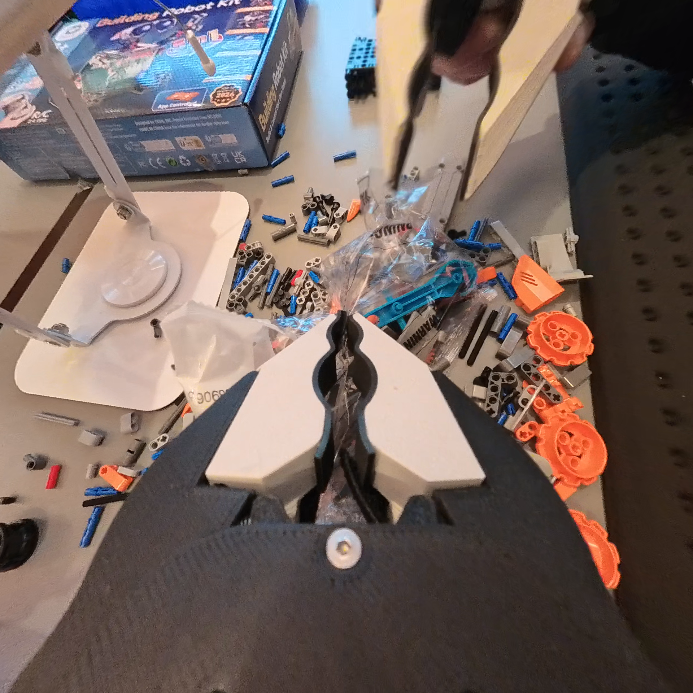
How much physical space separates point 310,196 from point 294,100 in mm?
173

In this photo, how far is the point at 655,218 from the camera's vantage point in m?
0.208

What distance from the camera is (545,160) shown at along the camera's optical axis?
0.266 meters

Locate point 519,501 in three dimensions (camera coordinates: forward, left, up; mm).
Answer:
(60, -35, -32)

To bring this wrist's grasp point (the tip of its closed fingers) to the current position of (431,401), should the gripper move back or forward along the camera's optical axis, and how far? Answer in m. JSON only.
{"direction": "back", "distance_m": 0.068}

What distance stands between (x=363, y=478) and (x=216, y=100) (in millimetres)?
344

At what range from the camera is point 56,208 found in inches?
13.19

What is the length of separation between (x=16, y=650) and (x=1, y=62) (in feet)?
1.067

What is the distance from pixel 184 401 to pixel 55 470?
0.102 metres

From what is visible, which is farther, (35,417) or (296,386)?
(35,417)

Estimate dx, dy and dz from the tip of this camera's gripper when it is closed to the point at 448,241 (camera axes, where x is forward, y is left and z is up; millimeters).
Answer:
(23, -61, 48)

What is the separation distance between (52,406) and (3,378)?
6.4cm

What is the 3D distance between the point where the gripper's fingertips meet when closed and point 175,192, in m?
0.287

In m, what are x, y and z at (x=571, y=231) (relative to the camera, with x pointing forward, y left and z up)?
(0.231, -0.178, 0.091)

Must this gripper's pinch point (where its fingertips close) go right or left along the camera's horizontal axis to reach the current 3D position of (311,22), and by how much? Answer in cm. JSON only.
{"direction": "left", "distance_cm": 5.0}

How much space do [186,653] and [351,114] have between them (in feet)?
1.377

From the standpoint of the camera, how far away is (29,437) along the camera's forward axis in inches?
9.05

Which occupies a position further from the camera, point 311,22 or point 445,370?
point 311,22

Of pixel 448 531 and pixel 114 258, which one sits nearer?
pixel 448 531

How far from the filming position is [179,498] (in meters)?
0.060

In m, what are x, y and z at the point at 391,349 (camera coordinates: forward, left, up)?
(0.106, -0.016, -0.001)

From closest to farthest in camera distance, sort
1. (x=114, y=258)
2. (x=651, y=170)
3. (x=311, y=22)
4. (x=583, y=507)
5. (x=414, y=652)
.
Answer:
(x=414, y=652) → (x=583, y=507) → (x=651, y=170) → (x=114, y=258) → (x=311, y=22)

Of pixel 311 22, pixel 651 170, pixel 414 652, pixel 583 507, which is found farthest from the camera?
pixel 311 22

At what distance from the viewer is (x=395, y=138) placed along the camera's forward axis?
0.127m

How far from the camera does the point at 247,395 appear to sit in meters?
0.086

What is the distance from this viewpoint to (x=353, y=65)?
31.9cm

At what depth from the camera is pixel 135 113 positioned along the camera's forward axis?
0.276 m
